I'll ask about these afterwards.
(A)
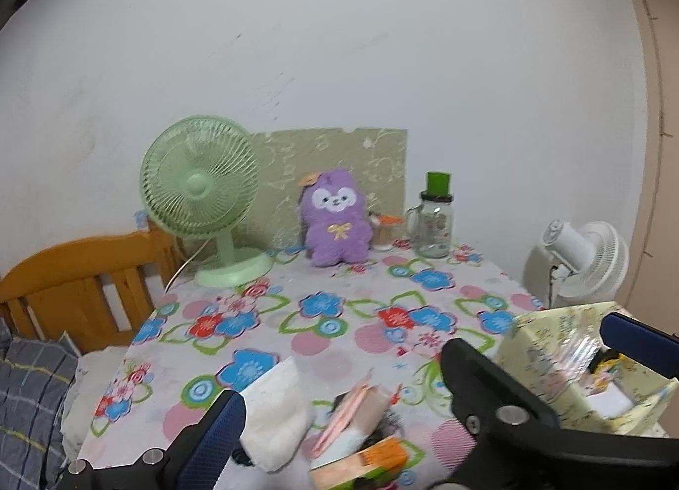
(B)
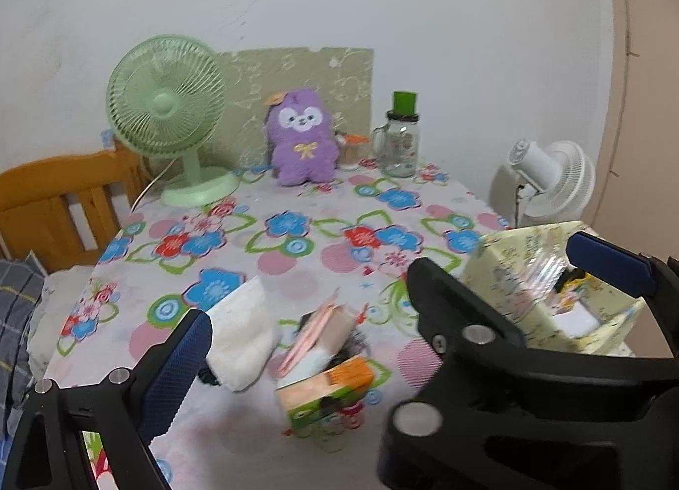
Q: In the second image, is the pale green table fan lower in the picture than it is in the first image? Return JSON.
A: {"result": "no"}
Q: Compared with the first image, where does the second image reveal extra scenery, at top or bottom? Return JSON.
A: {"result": "bottom"}
